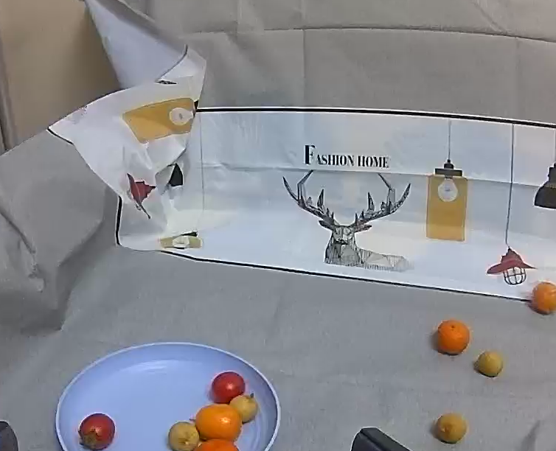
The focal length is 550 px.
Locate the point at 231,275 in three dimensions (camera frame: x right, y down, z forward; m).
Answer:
(-0.060, 0.066, 0.725)

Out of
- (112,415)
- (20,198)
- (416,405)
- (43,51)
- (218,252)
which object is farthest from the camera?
(43,51)

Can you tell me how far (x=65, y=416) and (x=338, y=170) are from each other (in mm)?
546

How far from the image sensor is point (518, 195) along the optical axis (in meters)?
0.780

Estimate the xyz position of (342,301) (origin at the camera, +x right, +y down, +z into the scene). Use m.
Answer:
(0.080, 0.092, 0.676)

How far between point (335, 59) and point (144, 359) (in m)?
0.522

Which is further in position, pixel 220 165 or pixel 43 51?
pixel 43 51

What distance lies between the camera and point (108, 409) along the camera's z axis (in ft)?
1.559

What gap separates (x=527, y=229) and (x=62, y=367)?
0.674m

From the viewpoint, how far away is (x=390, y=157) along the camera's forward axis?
81.8 centimetres

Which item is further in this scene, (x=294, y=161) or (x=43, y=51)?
(x=43, y=51)

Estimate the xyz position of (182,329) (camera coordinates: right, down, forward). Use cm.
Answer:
(-10.8, 11.9, 61.7)

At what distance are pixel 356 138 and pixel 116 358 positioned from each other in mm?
488

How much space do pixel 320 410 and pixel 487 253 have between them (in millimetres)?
410

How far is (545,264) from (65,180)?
2.185 feet

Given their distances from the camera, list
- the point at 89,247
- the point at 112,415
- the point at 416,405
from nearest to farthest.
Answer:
1. the point at 112,415
2. the point at 416,405
3. the point at 89,247

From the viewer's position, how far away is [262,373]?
1.815 ft

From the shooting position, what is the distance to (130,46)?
84.4 centimetres

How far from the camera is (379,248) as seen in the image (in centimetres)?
79.9

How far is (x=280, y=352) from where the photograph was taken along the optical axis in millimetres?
586

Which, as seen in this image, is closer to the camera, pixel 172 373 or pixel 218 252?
pixel 172 373

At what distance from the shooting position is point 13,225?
1.782 ft

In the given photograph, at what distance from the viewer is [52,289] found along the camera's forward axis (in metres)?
0.573
